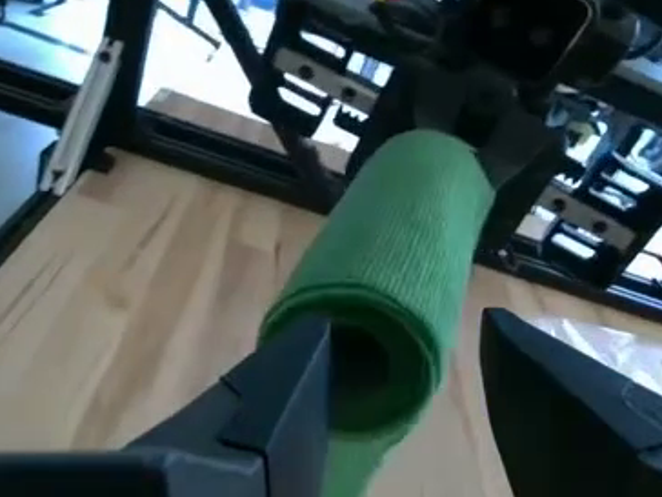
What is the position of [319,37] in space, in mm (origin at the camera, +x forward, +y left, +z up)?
(244, 5, 89)

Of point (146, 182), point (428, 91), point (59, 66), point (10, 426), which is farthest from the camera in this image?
point (59, 66)

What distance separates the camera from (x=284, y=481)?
0.068 metres

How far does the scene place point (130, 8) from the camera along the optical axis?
51.9 cm

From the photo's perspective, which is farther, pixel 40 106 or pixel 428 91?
pixel 40 106

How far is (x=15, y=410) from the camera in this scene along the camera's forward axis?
1.096 ft

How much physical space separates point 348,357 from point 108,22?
0.514m

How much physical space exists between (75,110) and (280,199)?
21.1 centimetres

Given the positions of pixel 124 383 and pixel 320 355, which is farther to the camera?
pixel 124 383

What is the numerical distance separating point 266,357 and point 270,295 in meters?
0.412

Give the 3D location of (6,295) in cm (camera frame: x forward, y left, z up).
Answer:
(39.6, 21.3, -3.1)

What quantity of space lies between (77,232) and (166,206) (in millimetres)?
89

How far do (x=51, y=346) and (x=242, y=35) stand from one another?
314 millimetres

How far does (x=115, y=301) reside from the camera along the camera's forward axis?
427mm

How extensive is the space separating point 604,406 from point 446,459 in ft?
1.217

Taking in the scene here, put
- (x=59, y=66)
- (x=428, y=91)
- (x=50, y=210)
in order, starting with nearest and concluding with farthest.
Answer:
(x=428, y=91), (x=50, y=210), (x=59, y=66)

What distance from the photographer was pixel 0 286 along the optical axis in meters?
0.401

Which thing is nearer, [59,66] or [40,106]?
[40,106]

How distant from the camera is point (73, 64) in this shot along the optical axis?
2312 millimetres

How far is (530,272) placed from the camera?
67.3 centimetres

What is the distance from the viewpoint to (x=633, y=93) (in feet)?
2.965

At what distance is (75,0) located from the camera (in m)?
2.874

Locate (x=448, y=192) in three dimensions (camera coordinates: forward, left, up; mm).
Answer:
(145, -29, 14)
